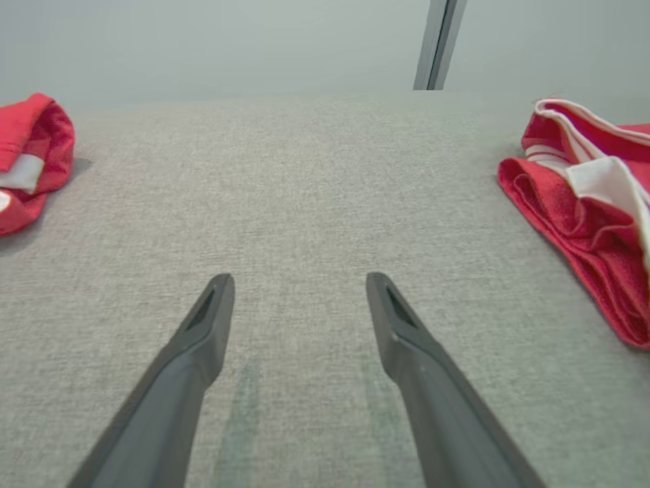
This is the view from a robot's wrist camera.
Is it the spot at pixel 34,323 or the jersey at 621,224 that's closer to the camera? The spot at pixel 34,323
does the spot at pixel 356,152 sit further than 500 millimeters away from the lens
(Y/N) N
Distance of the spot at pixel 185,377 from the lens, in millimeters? About 67 millimeters
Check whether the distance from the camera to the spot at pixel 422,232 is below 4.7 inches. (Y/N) N
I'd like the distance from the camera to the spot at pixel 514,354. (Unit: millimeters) About 137 millimeters
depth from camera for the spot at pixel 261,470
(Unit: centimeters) About 10.7 centimeters
